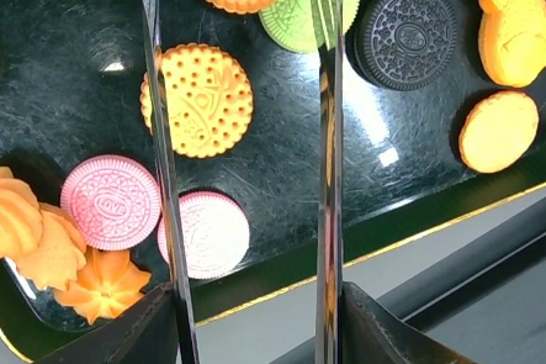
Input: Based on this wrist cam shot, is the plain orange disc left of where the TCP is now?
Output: no
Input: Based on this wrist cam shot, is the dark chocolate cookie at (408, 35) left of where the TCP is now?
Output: no
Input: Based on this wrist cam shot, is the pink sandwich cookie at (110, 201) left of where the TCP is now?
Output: yes
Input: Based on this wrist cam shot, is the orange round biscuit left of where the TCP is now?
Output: yes
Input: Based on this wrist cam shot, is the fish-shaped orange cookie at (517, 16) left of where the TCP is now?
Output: no
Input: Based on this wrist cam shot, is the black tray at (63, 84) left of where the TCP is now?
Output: yes
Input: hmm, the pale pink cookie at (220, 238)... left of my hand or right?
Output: left
